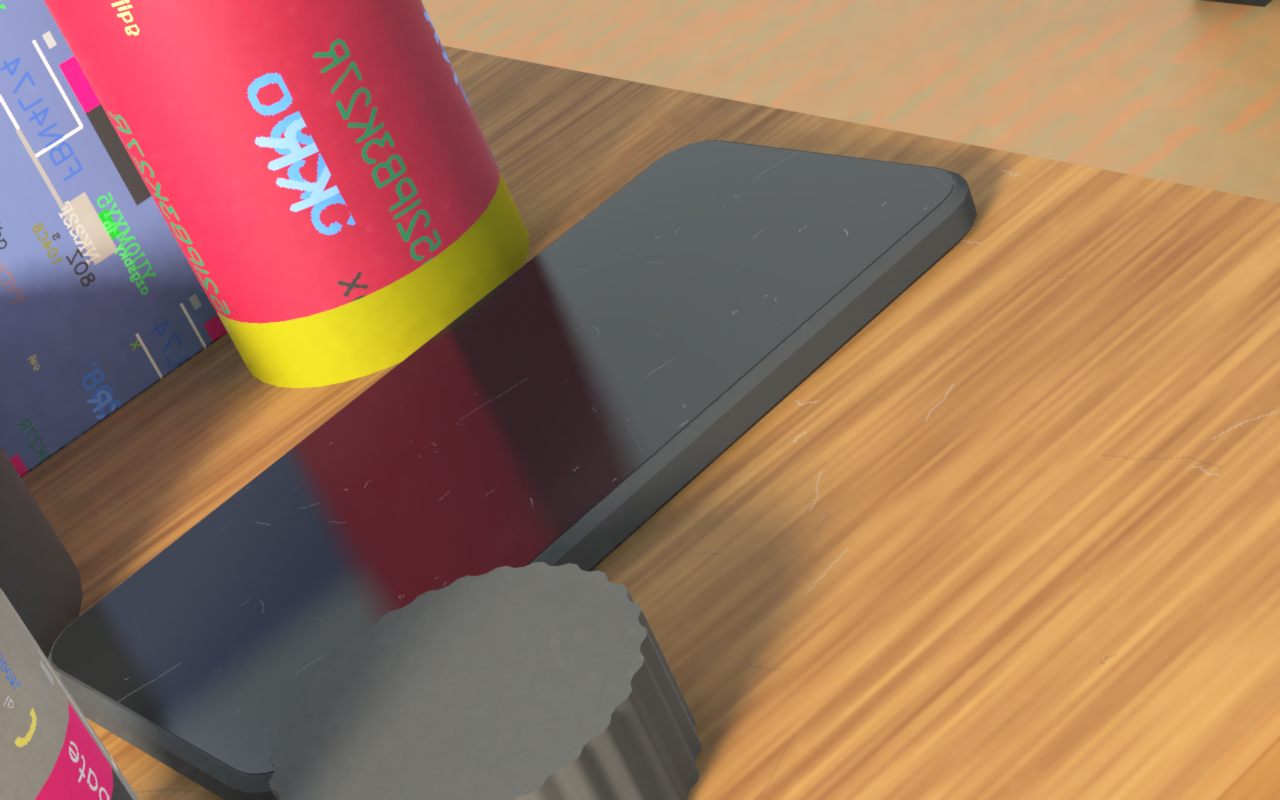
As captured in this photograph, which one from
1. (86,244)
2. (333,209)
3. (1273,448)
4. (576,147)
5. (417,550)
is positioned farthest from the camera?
(576,147)

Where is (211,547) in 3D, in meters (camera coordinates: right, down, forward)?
(-0.070, 0.024, 0.374)

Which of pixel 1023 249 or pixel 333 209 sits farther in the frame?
pixel 333 209

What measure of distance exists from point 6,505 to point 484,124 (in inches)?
6.45

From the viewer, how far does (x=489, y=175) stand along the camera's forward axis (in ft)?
1.414

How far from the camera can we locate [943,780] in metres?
0.276

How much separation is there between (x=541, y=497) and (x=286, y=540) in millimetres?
46

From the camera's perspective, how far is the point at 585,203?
0.450 metres

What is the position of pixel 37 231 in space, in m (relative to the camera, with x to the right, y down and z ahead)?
(-0.114, -0.032, 0.433)

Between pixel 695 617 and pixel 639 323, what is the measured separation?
0.074 metres

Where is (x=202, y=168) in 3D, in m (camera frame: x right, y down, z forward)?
(-0.077, -0.041, 0.404)

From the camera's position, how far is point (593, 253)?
411 millimetres

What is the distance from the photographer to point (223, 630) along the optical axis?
1.153 feet

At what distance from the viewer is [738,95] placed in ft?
6.875

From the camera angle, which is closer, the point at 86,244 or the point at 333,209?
the point at 333,209

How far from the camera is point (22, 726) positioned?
0.249 meters

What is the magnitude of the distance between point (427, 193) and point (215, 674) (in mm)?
110

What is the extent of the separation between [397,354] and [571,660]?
0.143 metres

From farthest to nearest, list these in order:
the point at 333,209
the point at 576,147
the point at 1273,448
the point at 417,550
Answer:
the point at 576,147, the point at 333,209, the point at 417,550, the point at 1273,448

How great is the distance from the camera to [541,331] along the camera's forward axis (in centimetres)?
39.4

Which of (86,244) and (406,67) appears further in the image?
(86,244)

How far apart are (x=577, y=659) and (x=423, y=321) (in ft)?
0.469

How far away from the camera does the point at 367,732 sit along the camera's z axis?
29.4 centimetres
